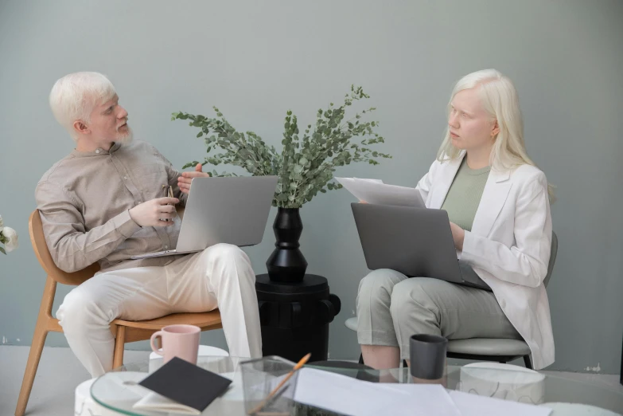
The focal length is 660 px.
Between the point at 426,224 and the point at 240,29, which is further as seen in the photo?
the point at 240,29

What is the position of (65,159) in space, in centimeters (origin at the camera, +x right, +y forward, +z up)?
(-92, 248, 18)

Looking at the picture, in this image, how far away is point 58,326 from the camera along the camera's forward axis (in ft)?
7.63

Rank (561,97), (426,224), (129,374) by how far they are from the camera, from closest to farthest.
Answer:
1. (129,374)
2. (426,224)
3. (561,97)

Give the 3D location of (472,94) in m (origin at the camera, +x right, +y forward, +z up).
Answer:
(0.57, 2.34, 0.40)

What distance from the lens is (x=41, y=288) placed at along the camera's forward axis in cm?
326

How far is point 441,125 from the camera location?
3033 mm

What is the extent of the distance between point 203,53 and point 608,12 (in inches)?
71.5

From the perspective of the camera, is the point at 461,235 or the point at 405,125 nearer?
the point at 461,235

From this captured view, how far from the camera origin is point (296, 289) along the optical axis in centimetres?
255

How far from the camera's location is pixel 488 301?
2.18m

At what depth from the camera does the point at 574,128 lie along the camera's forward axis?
9.64ft

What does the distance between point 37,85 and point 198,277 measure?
147 cm

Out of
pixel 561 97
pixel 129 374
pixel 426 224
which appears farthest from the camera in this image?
pixel 561 97

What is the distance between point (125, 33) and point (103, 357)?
1.63 m

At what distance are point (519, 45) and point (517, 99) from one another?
2.35 feet

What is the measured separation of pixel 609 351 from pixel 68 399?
235 centimetres

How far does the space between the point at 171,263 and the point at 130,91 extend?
108 cm

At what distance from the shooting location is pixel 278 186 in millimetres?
2609

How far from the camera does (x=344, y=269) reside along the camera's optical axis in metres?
3.14

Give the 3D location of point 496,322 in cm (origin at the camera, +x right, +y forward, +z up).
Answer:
(60, 216, -37)

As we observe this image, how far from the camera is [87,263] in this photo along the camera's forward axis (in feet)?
7.53
